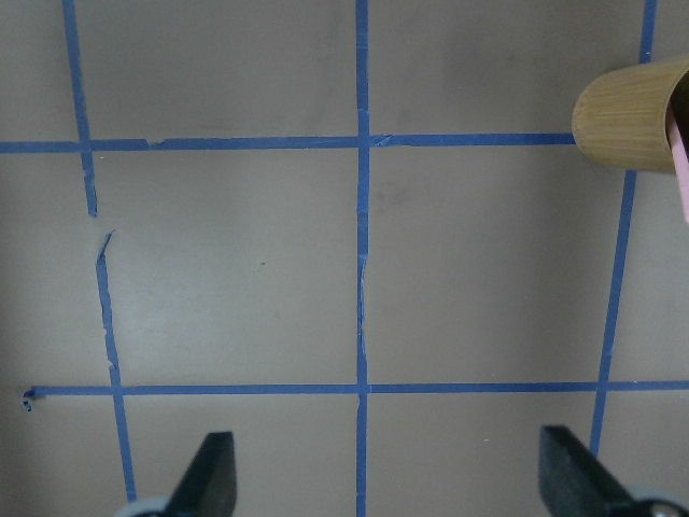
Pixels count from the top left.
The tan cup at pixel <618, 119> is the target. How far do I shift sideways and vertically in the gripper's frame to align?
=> 18.3 cm to the right, then 13.5 cm up.
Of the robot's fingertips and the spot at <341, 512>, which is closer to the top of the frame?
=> The robot's fingertips.
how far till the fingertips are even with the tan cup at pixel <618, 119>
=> ~21.5 cm.
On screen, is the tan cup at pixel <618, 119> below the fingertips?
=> No.
